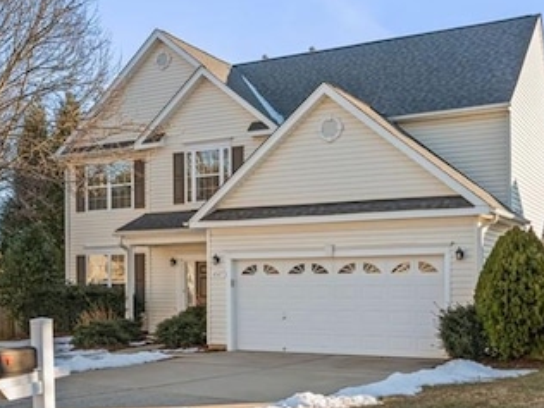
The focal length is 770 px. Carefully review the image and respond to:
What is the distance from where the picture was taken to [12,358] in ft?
20.1

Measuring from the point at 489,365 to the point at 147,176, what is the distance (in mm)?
12390

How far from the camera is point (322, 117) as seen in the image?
17.5 m

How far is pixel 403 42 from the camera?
23.8 meters

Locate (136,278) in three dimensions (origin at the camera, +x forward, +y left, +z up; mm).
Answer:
(22707, 4051, -2213)

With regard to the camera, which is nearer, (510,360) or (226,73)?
(510,360)

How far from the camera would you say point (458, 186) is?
15.8 m

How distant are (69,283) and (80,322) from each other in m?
2.75

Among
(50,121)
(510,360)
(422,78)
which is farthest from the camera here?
(422,78)

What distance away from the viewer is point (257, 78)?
2507 centimetres

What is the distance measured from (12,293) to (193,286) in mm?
7771

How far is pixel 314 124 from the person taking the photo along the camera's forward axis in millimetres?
17652

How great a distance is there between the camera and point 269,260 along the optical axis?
694 inches

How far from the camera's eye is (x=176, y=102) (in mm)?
22270

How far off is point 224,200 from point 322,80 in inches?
262

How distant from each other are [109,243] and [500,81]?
12174 mm

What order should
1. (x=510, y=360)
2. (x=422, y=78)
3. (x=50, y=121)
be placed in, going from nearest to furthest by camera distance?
(x=510, y=360)
(x=50, y=121)
(x=422, y=78)

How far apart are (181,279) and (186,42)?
7727 mm

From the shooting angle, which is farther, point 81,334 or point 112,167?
point 112,167

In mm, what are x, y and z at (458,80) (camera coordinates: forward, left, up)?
(20737, -4851, 3226)

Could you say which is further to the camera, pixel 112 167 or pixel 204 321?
pixel 112 167

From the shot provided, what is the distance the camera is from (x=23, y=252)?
2589 centimetres

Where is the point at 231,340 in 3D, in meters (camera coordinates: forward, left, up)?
(17.74, 0.95, -3.16)
